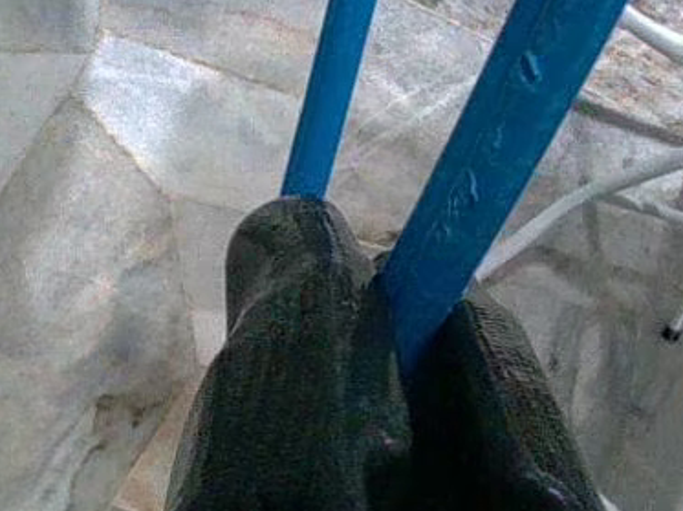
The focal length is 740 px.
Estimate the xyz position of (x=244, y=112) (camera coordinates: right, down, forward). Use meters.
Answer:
(-0.113, -0.164, 0.836)

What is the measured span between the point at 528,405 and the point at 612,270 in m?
1.144

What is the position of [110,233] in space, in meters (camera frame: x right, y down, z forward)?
(-0.259, -0.025, 0.805)

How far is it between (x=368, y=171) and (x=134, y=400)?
0.400 metres

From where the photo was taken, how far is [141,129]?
0.791 meters

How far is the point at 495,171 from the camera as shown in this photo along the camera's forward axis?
6.7 cm

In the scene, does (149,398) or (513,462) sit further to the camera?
(149,398)

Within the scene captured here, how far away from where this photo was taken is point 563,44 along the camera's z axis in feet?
0.207

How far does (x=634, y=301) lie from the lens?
1.180m

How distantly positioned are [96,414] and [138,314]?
0.433ft

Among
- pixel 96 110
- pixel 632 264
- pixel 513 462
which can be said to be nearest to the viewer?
pixel 513 462

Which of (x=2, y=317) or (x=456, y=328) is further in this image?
(x=2, y=317)

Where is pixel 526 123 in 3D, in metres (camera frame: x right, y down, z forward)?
(0.016, -0.012, 0.065)

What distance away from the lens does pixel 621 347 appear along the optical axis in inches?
46.94

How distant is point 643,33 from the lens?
84.4 centimetres

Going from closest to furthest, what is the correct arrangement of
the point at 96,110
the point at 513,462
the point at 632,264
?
the point at 513,462 → the point at 96,110 → the point at 632,264

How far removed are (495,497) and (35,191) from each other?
780 mm

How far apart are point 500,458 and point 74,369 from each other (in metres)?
0.838

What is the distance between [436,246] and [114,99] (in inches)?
30.00

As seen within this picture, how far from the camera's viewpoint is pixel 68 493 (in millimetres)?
861

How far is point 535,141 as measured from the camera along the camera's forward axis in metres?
0.066

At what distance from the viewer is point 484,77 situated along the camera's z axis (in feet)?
0.219

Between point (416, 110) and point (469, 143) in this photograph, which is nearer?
point (469, 143)
